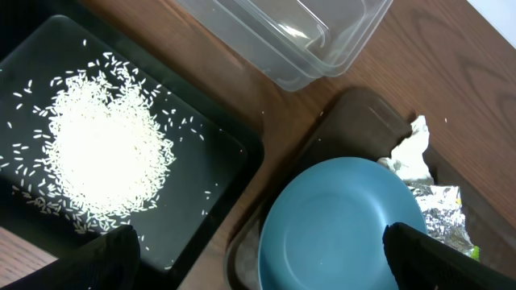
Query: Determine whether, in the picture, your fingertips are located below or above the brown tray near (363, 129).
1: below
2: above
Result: 1: below
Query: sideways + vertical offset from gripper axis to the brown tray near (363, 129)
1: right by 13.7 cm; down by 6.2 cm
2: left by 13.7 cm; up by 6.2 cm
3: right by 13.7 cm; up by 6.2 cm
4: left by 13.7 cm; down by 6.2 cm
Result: 1: right by 13.7 cm; down by 6.2 cm
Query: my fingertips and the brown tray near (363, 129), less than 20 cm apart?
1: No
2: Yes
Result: 1: No
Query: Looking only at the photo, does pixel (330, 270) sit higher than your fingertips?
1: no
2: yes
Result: 1: no
